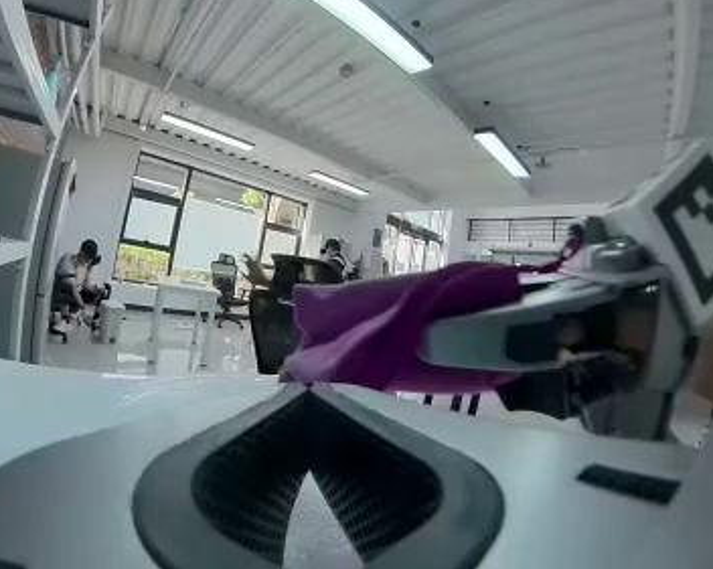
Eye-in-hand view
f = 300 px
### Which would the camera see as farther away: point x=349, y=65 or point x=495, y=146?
Farther: point x=495, y=146

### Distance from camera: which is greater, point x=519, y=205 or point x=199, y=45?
My answer is point x=519, y=205.

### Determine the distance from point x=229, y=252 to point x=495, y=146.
Just about 3.74 m.

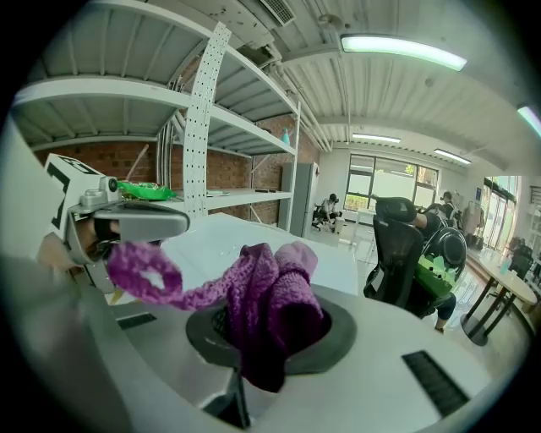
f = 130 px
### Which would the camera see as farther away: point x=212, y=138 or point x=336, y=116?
Farther: point x=336, y=116

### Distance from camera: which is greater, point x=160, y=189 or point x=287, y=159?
My answer is point x=287, y=159.

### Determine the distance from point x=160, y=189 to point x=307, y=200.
Just about 1.96 m.

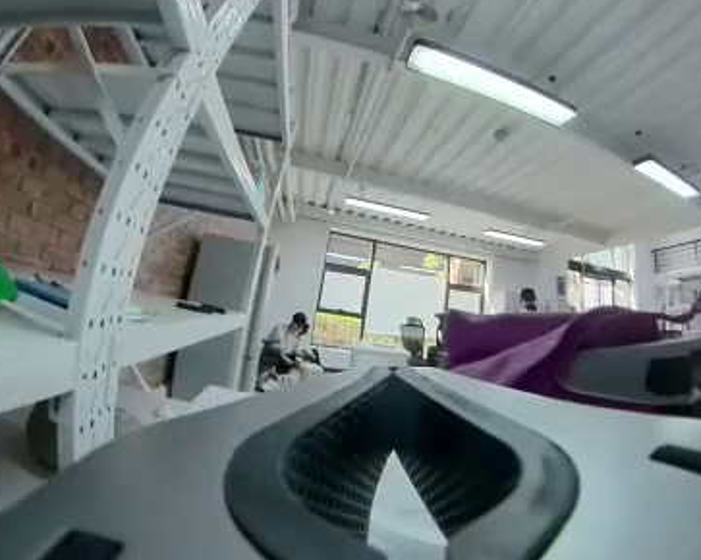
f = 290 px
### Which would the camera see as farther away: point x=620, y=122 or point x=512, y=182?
Farther: point x=512, y=182

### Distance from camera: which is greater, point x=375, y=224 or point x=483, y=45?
My answer is point x=375, y=224.

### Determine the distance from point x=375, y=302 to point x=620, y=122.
Just about 4.13 m.

